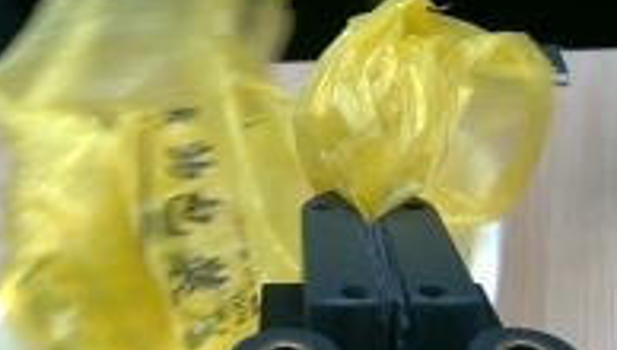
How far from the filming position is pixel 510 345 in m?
0.078

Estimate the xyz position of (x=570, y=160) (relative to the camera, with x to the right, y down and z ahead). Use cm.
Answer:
(16.4, -0.8, 43.4)

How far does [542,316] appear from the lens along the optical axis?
33.9cm

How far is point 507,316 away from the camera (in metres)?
0.343

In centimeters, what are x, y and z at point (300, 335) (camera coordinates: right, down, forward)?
(-0.1, 1.9, 7.8)

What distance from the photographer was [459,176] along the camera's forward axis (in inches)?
5.02

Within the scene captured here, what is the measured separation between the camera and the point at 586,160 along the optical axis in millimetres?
432

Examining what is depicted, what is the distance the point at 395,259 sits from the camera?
0.312 feet

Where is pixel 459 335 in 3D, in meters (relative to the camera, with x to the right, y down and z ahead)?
(0.019, 0.020, 0.084)

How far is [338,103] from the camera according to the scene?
4.82 inches

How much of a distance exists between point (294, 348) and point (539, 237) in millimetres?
335

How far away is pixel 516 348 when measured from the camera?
7.8 cm

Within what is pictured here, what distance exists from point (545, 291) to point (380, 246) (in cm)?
27.7

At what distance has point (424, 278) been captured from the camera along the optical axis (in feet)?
0.291
